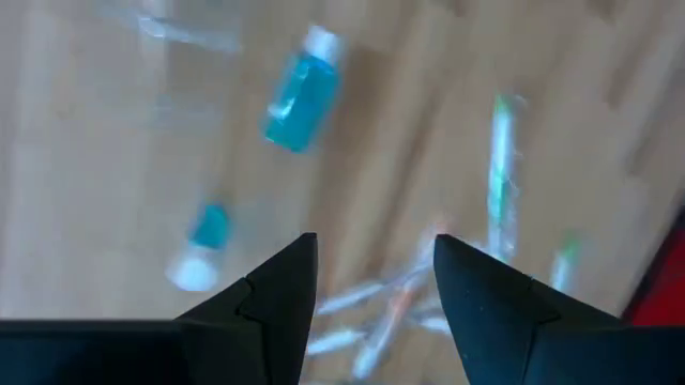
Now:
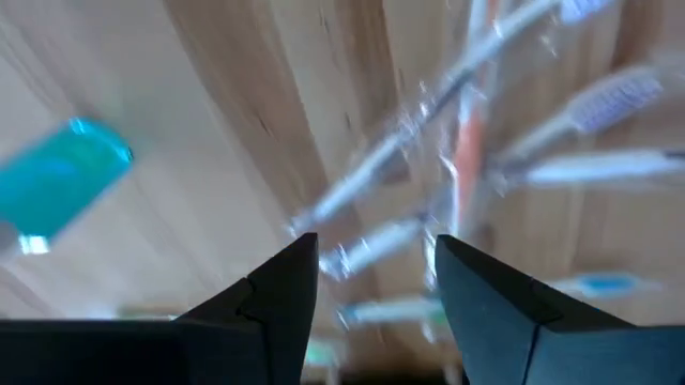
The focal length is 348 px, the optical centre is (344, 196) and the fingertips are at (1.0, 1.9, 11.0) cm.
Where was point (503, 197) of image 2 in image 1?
[411, 330]
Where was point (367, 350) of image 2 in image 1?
out of view
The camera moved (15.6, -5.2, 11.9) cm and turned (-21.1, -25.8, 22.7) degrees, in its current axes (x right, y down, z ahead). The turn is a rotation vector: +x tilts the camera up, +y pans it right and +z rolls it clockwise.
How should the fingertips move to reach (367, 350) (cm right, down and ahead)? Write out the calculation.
In image 1: out of view, so can't triangulate
Estimated depth ≈ 28.1 cm
Right of the camera = (x − centre x) × depth / focal length = (367 − 344) × 28.1 / 348 = 1.9 cm
Down from the camera = (y − centre y) × depth / focal length = (350 − 196) × 28.1 / 348 = 12.4 cm
Offset = (right, down, depth) − fingertips = (1.9, 12.4, 28.1) − (1.0, 1.9, 11.0) = (0.9, 10.5, 17.1) cm
If I closed now, would that point be between the fingertips? no
